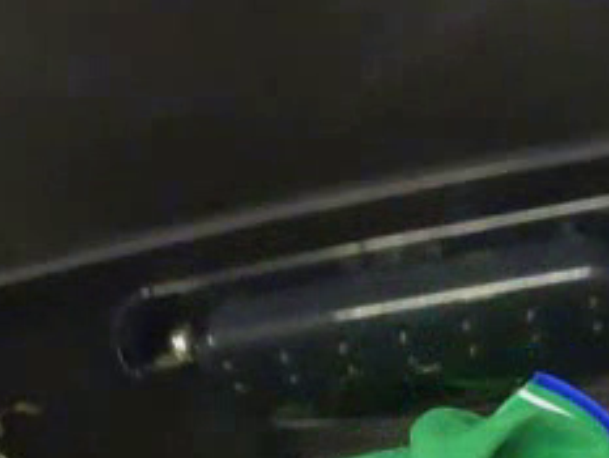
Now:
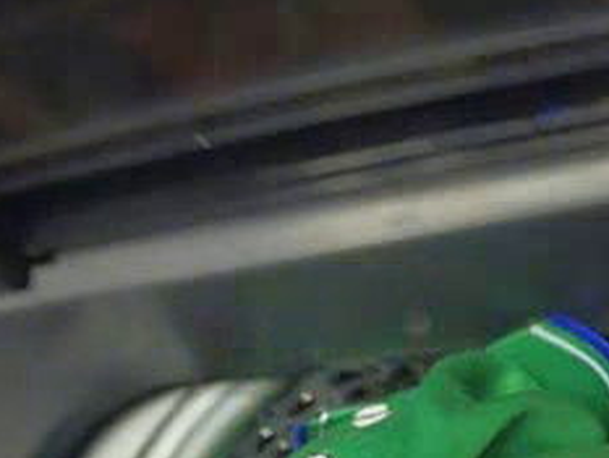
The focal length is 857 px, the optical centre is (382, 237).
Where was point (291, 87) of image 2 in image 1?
out of view
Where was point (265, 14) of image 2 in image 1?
out of view
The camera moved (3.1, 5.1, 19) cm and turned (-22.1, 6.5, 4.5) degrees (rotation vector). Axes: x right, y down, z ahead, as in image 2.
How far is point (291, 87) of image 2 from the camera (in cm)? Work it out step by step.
Match in image 1: out of view, so can't triangulate
Depth ~ 20.5 cm
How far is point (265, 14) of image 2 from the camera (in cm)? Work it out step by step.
Match in image 1: out of view, so can't triangulate
Depth ~ 18.7 cm
